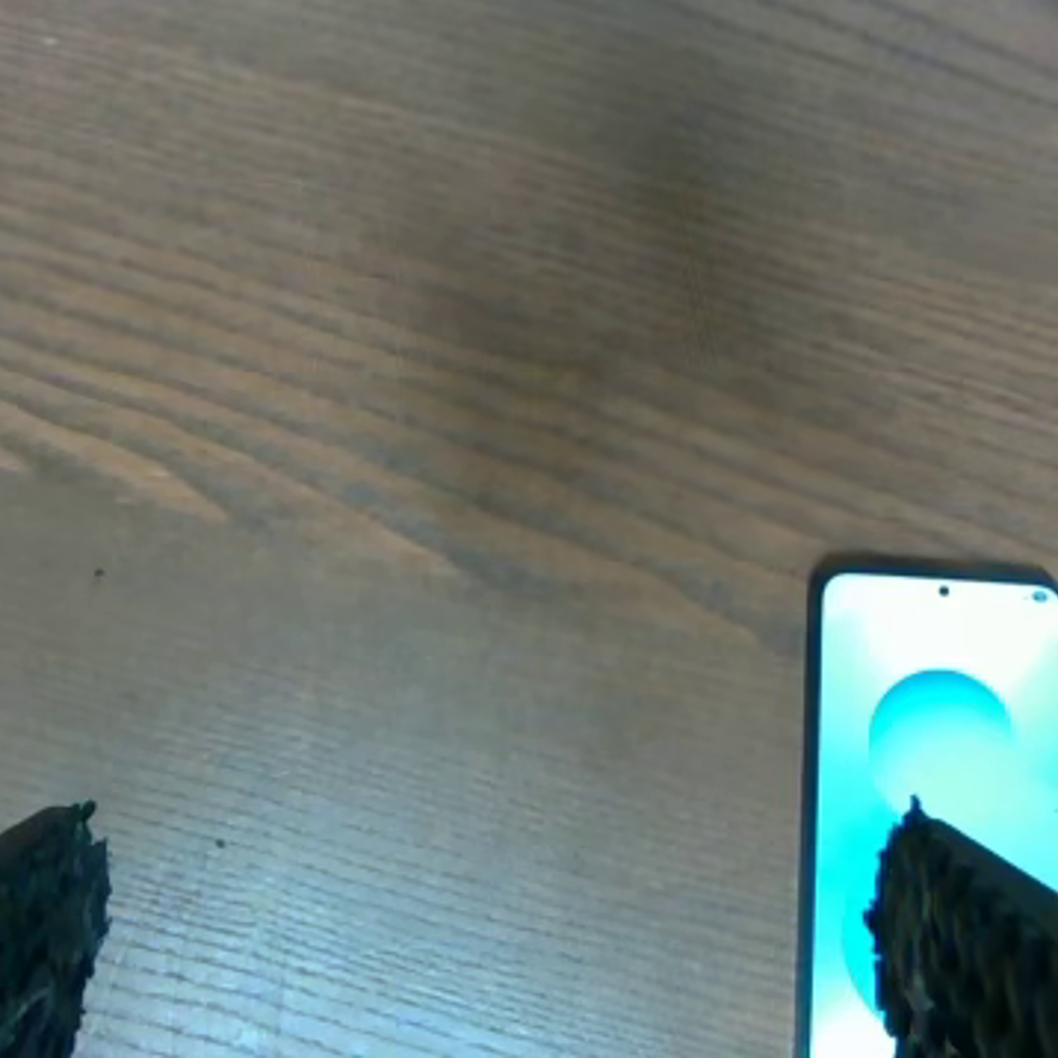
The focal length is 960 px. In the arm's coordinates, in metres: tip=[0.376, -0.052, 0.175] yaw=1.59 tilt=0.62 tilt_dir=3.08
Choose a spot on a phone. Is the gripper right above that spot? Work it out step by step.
Phone: pixel (941, 704)
Spot straight below the gripper: (454, 746)
Gap right in the image ≈ 0.141 m
Gap up in the image ≈ 0.013 m
Image right, in the arm's axes = (cos(yaw), sin(yaw)) = (cos(1.59), sin(1.59)) = (-0.019, 1.000)
Image up, in the arm's axes = (-sin(yaw), cos(yaw)) = (-1.000, -0.019)
Move = gap right × image right + gap up × image up = 0.141 × (-0.019, 1.000) + 0.013 × (-1.000, -0.019) = (-0.016, 0.141) m
Goal = tip + move = (0.376, -0.052) + (-0.016, 0.141) = (0.360, 0.089) m
Length of the move = √((-0.016)² + 0.141²) = 0.142 m
Lined up (within 0.02 m)? 0.142 ≥ 0.02, so no
